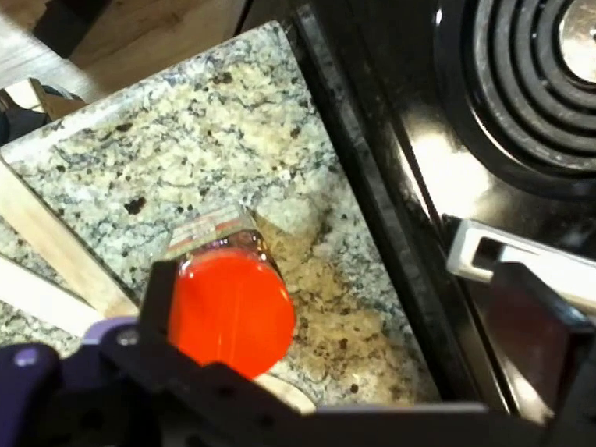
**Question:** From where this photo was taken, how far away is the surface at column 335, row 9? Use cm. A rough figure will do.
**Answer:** 31

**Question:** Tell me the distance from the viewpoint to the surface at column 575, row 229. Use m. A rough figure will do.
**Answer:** 0.36

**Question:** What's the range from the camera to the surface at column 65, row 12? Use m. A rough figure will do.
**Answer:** 1.07

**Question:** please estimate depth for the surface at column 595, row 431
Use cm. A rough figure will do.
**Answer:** 9

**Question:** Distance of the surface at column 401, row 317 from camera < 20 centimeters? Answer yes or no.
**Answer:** no

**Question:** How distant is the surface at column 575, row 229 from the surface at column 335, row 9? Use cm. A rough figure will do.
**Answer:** 19

